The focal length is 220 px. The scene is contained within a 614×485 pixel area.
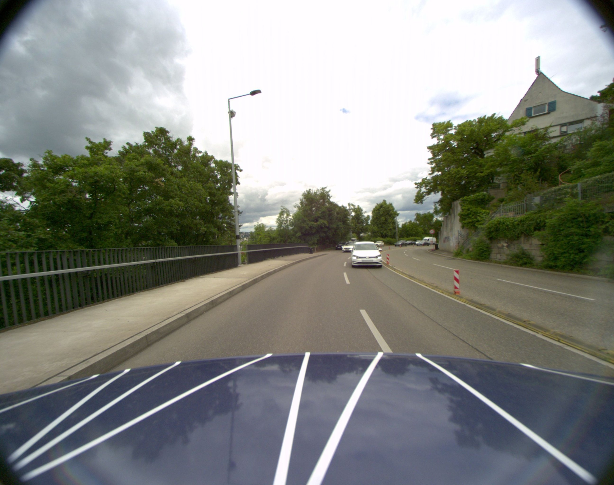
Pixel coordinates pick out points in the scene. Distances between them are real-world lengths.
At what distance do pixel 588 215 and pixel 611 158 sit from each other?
737 cm

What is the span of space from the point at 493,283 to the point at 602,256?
3.72 meters

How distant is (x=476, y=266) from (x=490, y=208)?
8.63 metres

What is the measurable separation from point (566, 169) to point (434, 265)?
1455cm

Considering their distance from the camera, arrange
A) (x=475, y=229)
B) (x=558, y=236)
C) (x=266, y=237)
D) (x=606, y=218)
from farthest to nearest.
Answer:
1. (x=266, y=237)
2. (x=475, y=229)
3. (x=558, y=236)
4. (x=606, y=218)

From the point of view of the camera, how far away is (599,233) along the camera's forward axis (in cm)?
794

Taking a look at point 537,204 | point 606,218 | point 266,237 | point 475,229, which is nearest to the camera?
point 606,218

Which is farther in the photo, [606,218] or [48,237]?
[606,218]

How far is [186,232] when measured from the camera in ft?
45.0

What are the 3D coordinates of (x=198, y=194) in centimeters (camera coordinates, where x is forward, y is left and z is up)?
(1284, 656, 299)

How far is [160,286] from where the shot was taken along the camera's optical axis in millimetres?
7139

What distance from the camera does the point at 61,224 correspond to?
757 centimetres

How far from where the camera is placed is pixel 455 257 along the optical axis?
18.7 m

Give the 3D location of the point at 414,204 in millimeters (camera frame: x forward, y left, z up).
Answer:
(25769, -12750, 4892)

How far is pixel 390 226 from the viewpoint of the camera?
218 feet

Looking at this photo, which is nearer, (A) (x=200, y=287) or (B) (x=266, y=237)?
(A) (x=200, y=287)

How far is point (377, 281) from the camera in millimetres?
9313

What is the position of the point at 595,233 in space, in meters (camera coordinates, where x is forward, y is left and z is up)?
(8.03, -10.70, 0.41)

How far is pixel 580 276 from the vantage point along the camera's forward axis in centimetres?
848

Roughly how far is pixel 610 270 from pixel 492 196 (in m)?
14.5

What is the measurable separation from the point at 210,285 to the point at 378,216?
218 feet

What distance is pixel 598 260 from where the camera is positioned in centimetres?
810
